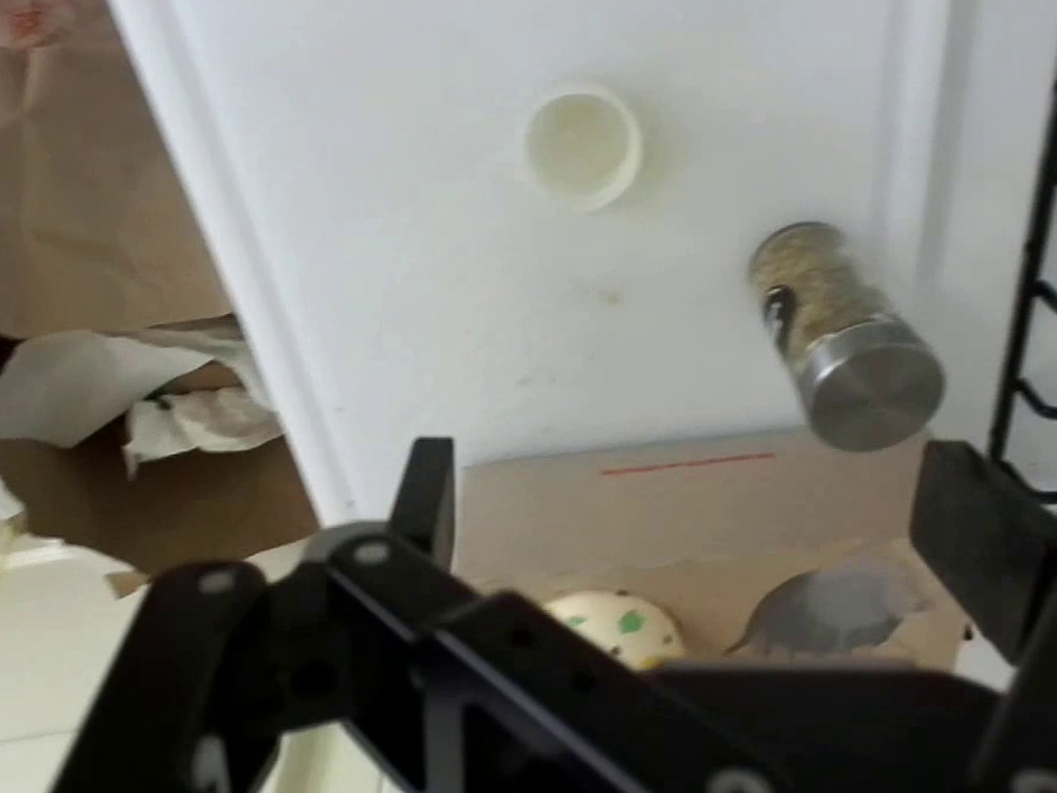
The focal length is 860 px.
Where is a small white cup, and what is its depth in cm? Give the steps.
Position in the image: (583, 147)
Opposite edges: (537, 108), (633, 184)
Size in pixels = sqrt((633 - 537)**2 + (184 - 108)**2) = 122 px
True size ~ 4.5 cm
Depth = focal length * true size / size in pixels = 860 * 4.5 / 122 = 31.7 cm
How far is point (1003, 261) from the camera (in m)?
0.40
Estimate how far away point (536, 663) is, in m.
0.09
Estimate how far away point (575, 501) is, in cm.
38.9
